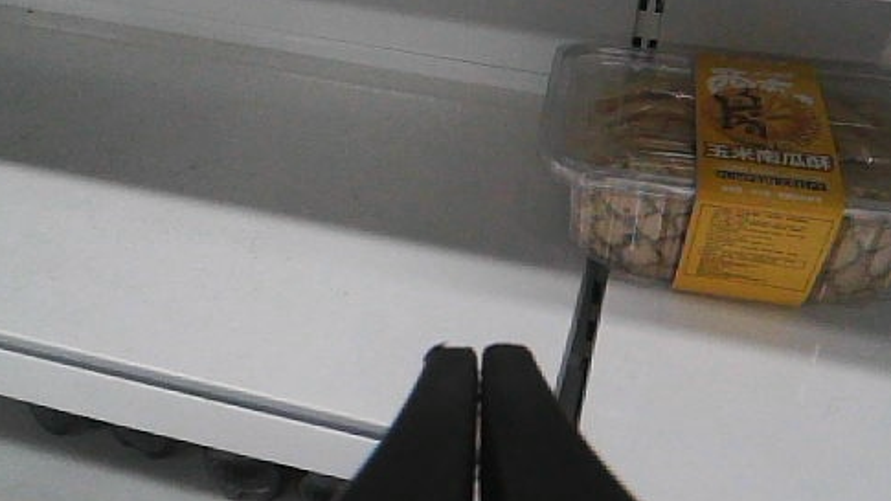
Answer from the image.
Measured from the camera, the yellow label is 46 cm away.
The span of the yellow label from edge to edge is 7 cm.
